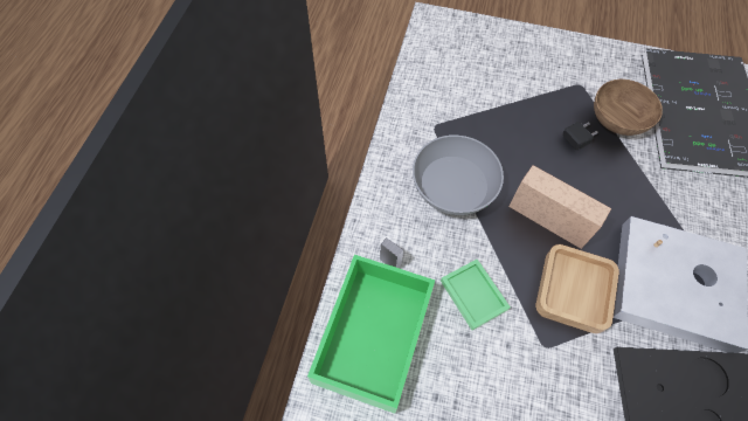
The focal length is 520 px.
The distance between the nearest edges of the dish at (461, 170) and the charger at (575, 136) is 14.0cm.
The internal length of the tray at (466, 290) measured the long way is 6.7cm.
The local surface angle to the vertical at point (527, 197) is 0 degrees.
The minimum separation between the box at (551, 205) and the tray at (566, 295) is 1.4cm.
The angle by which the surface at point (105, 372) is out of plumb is 0 degrees.
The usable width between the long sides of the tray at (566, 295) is 7.9cm.
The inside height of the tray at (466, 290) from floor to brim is 0.8cm.
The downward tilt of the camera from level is 62 degrees.
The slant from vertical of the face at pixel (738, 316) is 90 degrees.
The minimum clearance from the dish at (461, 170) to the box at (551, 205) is 2.1cm.
